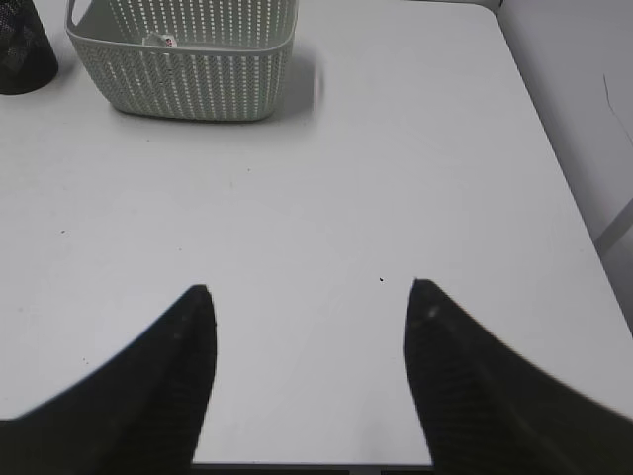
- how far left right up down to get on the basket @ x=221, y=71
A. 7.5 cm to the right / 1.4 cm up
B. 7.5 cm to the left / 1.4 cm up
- B. 7.5 cm to the left / 1.4 cm up
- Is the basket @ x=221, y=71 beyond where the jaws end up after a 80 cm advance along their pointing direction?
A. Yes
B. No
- B. No
